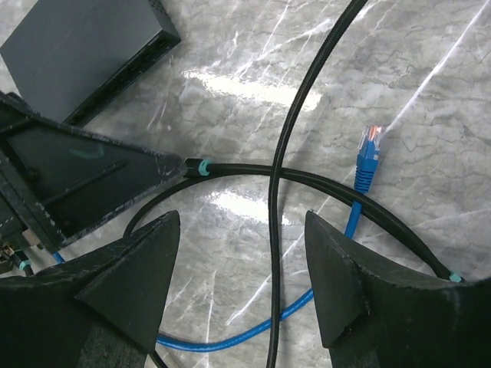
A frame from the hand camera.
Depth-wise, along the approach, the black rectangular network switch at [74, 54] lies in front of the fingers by 160 millimeters.
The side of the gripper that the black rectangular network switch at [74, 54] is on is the left.
